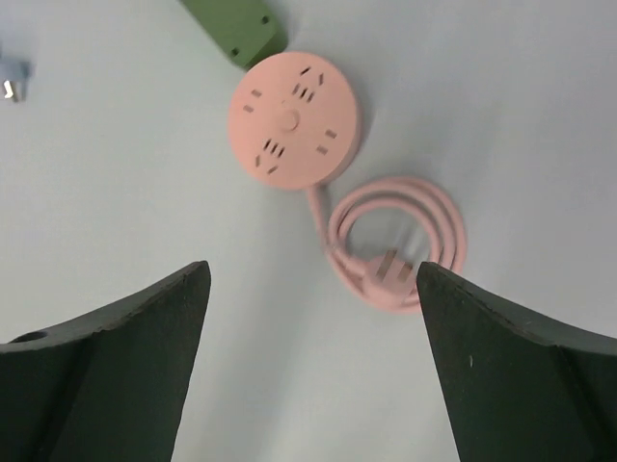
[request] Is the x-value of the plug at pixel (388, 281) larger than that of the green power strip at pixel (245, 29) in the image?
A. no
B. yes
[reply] B. yes
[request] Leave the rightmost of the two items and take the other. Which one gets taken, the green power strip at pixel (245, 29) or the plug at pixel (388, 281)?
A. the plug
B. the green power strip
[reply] B. the green power strip
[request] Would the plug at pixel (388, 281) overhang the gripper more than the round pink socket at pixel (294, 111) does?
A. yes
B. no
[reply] B. no
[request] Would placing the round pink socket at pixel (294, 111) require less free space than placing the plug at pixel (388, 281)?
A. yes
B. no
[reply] B. no
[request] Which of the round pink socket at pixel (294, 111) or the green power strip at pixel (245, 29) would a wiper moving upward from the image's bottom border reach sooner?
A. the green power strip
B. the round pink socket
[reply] B. the round pink socket
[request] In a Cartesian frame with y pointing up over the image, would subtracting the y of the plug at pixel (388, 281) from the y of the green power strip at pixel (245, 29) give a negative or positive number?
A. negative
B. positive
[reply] B. positive
